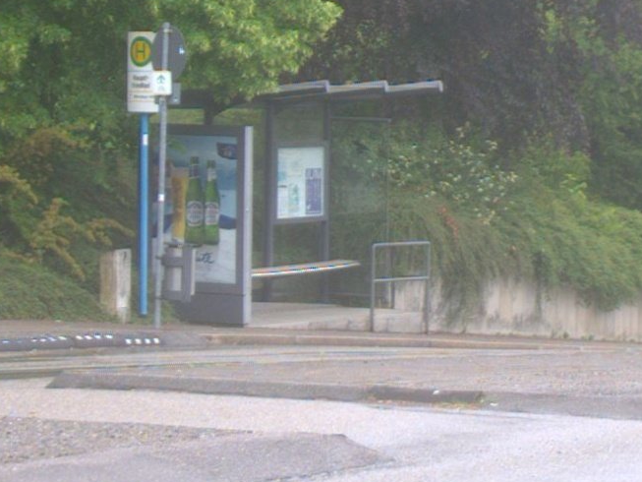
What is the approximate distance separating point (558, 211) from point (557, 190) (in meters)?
0.68

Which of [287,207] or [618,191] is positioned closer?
[287,207]

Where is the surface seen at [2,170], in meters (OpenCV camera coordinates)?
(-3.63, -0.79, 38.30)

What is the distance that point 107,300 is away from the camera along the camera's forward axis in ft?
123

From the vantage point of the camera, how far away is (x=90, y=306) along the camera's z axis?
121 feet

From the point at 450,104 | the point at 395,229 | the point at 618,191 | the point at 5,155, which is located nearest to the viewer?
the point at 5,155

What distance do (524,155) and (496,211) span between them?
2568 mm

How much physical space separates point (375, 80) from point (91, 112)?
868 centimetres

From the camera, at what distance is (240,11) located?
3716cm

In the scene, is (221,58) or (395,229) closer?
(221,58)

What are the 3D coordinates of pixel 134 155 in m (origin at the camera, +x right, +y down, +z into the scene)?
(-2.20, -0.99, 39.56)

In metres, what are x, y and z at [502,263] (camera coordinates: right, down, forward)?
(2.48, 0.29, 46.02)

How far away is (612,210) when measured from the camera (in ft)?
168

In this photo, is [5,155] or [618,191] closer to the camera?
[5,155]

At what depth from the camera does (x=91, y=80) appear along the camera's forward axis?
38.9 metres

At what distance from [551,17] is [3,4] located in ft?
39.3

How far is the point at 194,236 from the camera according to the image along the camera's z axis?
131 ft

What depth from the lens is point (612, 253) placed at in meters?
50.0

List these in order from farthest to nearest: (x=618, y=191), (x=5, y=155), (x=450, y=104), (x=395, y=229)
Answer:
(x=618, y=191) → (x=450, y=104) → (x=395, y=229) → (x=5, y=155)

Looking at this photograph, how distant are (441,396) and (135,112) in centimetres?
1800

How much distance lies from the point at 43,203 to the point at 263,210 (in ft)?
8.94

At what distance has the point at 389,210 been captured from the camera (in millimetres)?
44474

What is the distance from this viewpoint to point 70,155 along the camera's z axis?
3869cm
